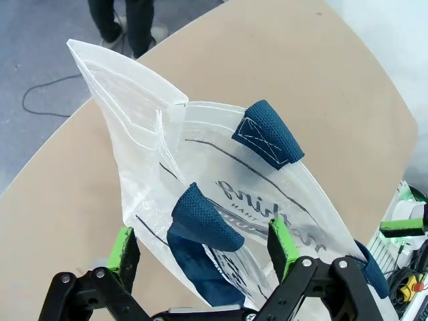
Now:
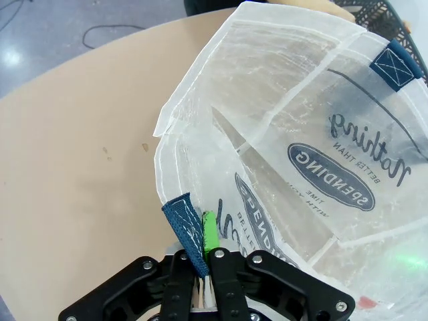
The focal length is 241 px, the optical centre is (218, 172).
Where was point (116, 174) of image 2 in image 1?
hidden
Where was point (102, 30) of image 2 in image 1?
[32, 93]
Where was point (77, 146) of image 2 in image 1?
[34, 286]
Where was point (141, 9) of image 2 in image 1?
[61, 57]
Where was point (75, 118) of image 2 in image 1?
[21, 264]
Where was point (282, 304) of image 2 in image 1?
on the gripper
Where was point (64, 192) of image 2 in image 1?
out of view
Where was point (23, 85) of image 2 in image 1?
out of view
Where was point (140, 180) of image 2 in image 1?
hidden
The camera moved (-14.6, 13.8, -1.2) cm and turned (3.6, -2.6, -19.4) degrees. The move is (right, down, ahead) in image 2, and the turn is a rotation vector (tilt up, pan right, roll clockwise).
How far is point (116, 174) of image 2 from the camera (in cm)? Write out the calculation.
In image 1: hidden, so can't triangulate
Estimated depth ≈ 32.4 cm
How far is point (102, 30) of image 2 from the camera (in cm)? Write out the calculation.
In image 1: (32, 93)
Lens distortion: too large to triangulate
Estimated depth ≈ 120.9 cm
